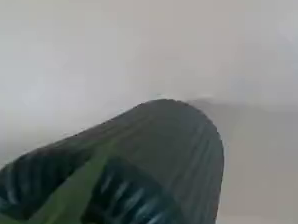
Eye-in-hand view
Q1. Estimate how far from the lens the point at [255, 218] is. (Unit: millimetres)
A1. 321

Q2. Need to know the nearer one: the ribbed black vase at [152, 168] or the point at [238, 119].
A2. ribbed black vase at [152, 168]

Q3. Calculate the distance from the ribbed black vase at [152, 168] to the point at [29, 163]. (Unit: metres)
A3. 0.043

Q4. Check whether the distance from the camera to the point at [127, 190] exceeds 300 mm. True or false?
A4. false

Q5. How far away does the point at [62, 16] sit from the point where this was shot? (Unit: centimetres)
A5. 35.0

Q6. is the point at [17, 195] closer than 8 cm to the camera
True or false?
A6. false

